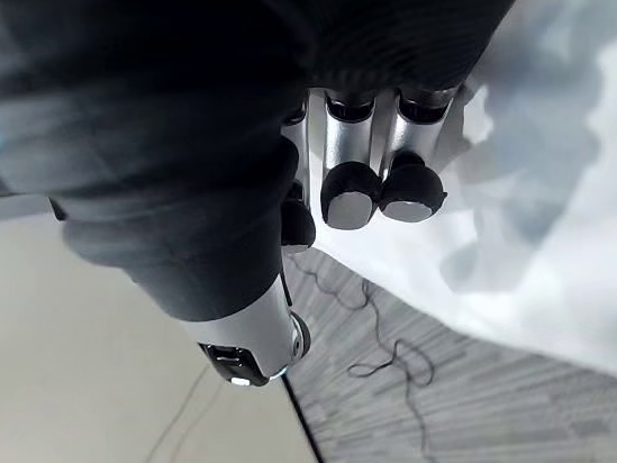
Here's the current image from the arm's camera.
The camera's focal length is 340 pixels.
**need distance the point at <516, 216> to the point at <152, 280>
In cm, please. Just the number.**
16.8

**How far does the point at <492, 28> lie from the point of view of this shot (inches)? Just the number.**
3.0

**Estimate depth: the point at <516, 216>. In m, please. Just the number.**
0.168

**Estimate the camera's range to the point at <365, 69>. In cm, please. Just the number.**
7.6

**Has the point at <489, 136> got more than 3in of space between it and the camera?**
Yes

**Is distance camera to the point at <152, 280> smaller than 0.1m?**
Yes

